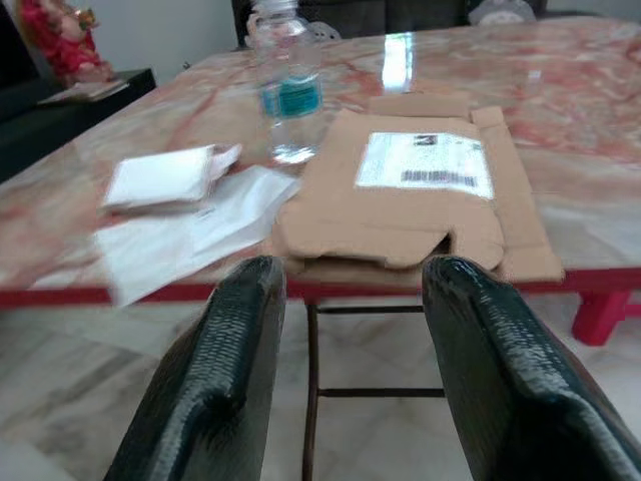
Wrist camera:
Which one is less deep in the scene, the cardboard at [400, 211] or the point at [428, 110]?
the cardboard at [400, 211]
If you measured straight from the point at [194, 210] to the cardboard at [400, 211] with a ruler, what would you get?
~15.6 cm
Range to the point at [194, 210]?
~31.0 cm
